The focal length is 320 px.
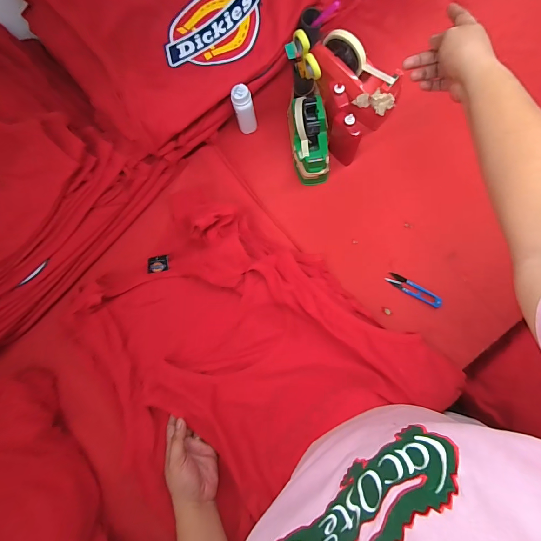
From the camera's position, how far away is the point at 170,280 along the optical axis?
611mm

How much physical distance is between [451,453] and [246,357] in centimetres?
37.5

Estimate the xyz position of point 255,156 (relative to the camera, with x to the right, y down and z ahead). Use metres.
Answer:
(-0.032, -0.241, 0.681)

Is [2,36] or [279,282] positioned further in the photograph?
[2,36]

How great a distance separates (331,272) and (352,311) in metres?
0.09

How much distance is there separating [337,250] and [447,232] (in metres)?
0.20

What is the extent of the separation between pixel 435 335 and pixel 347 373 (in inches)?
6.97

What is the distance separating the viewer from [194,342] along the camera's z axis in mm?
582

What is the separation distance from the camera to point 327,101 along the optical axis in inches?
24.89

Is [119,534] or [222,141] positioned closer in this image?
[119,534]

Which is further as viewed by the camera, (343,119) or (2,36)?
(2,36)

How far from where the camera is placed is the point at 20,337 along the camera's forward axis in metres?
0.63

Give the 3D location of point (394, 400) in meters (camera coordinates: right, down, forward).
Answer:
(0.204, 0.215, 0.532)

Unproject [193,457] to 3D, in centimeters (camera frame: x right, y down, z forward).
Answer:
(-12.6, 30.5, 53.2)

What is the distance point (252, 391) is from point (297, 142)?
1.530 ft

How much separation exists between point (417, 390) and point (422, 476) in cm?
30.3

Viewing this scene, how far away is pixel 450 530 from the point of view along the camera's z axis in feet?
0.66

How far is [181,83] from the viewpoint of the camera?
57.7 centimetres

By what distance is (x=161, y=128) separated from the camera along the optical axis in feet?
1.84

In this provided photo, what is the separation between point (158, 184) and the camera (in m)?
0.66

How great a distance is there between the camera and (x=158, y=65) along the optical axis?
0.57 metres
